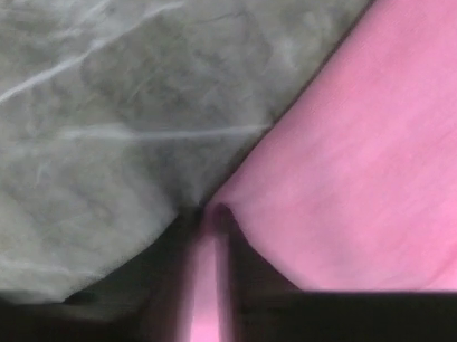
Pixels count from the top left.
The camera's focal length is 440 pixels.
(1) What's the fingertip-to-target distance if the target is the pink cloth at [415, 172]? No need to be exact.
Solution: Distance from the claw tips to the pink cloth at [415, 172] is estimated at 0.07 metres.
